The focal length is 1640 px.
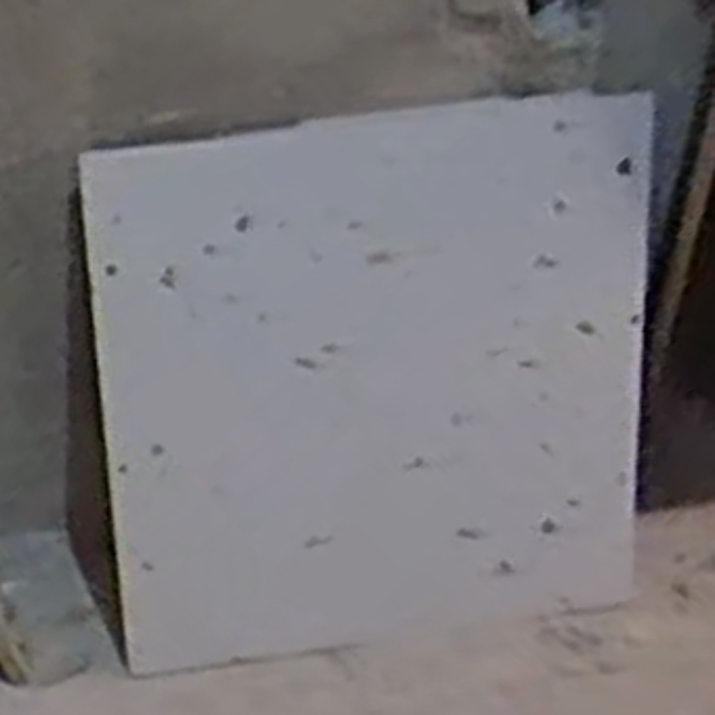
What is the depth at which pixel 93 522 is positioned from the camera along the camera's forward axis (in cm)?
183.8

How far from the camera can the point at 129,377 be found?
1753 millimetres

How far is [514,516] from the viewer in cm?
184.1

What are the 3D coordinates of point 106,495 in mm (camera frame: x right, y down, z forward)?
(-280, 153, 1810)

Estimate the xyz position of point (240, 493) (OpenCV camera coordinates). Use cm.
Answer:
(-12.7, 14.8, 177.9)

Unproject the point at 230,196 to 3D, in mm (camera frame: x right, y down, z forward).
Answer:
(-134, -167, 1728)

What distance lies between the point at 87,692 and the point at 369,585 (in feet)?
1.12

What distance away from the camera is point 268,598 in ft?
5.95

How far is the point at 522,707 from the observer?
180.3 cm

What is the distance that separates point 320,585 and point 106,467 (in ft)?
0.89

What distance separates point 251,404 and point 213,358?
6.5 centimetres

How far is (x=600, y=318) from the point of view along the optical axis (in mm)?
1817

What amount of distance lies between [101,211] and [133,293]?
0.09 m

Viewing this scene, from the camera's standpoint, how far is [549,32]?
181.5cm

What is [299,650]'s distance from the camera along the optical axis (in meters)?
1.80

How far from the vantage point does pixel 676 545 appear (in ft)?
6.45

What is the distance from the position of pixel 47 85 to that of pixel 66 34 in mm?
54

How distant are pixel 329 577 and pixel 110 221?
0.46 meters
